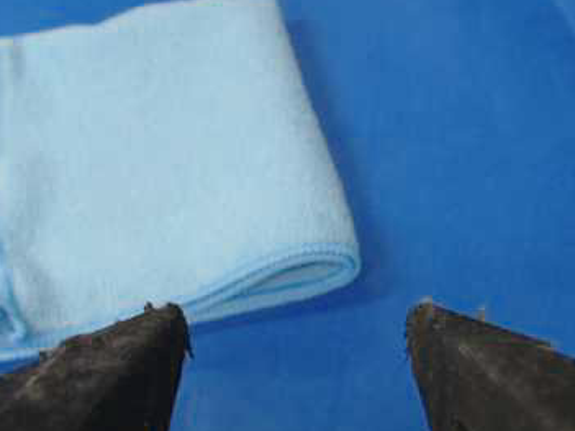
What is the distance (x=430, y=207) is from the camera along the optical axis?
0.402 m

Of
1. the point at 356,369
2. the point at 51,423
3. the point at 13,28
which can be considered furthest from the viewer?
the point at 13,28

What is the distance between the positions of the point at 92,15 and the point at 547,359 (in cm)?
40.2

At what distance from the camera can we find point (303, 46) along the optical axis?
1.523ft

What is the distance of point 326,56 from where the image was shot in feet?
1.506

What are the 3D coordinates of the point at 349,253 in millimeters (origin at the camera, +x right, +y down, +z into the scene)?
(21, 13, 363)

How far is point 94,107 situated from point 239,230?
9.3 cm

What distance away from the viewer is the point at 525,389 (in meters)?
0.110

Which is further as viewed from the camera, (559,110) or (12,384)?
(559,110)

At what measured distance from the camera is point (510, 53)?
0.450 m

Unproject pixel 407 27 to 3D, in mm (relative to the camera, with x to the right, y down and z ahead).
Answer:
(51, -81, 466)

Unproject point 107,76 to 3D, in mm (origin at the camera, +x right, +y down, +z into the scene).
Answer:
(-74, -57, 438)

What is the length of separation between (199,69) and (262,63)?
26 mm

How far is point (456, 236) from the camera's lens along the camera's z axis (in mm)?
392

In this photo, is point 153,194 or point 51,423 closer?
point 51,423

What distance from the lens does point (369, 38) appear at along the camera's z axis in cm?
46.3

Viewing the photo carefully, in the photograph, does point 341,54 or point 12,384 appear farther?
point 341,54

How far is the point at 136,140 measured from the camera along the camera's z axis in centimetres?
41.7

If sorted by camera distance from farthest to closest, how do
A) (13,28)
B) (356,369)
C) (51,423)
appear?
1. (13,28)
2. (356,369)
3. (51,423)

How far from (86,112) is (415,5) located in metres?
0.152

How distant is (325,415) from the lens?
1.150ft

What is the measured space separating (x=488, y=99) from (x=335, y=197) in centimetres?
9.2

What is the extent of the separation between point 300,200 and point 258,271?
0.034 m
